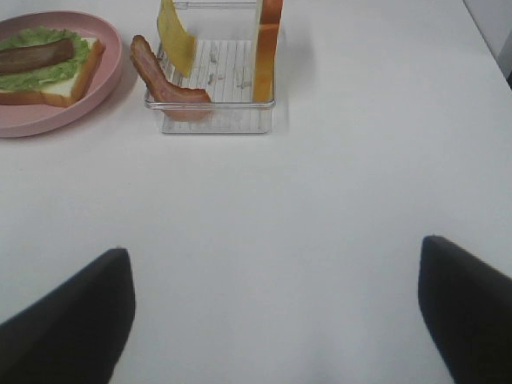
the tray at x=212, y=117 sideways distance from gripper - left 2.1 inches
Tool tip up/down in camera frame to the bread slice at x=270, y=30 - up
